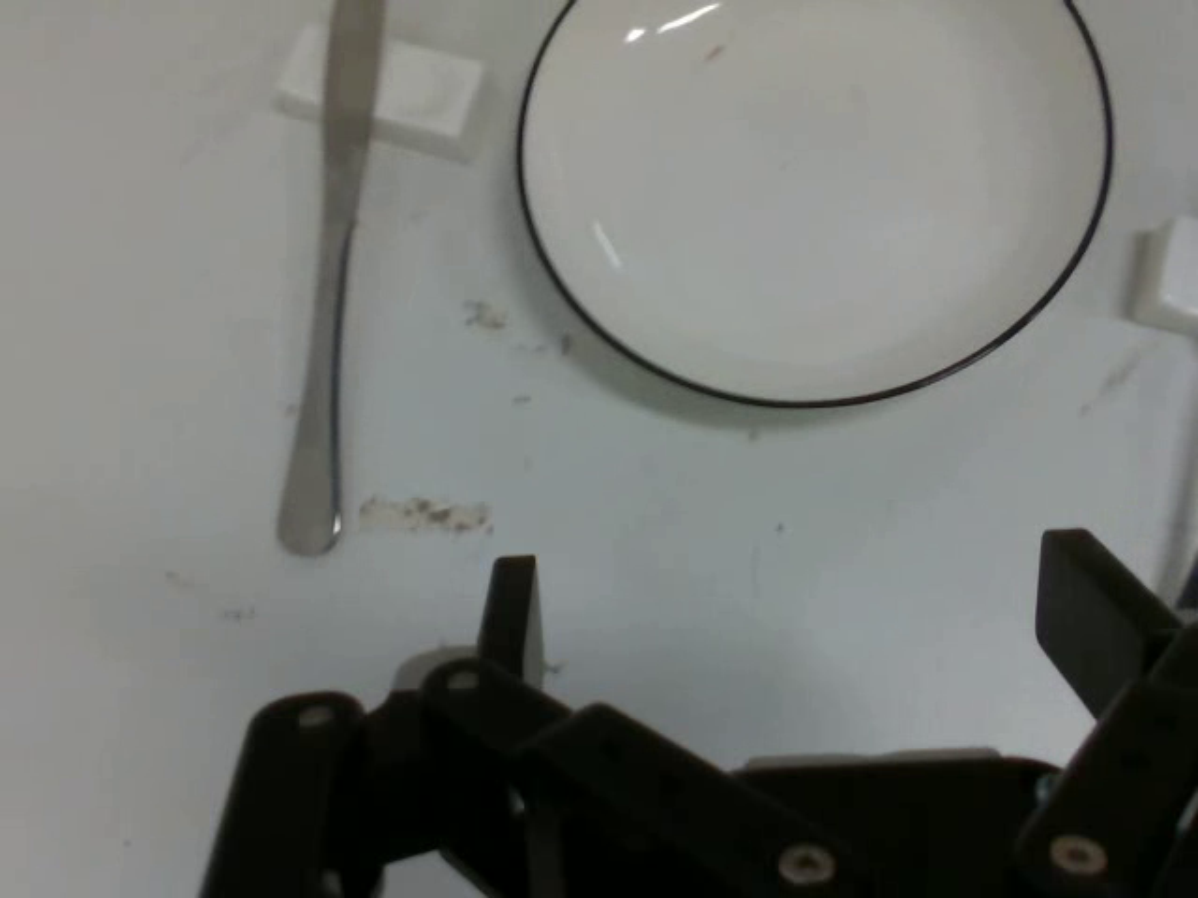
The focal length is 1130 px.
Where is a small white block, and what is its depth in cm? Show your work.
Position in the image: (1167, 298)
Endpoints: (1165, 225), (1165, 328)
Size in the image = 328 - 225 = 103 px
Real size ~ 3.2 cm
Depth = focal length * real size / size in the image = 1130 * 3.2 / 103 = 35.1 cm
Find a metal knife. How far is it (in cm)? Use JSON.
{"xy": [309, 513], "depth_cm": 38.1}
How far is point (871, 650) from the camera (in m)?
0.35
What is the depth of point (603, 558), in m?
0.36
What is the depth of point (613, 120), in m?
0.39
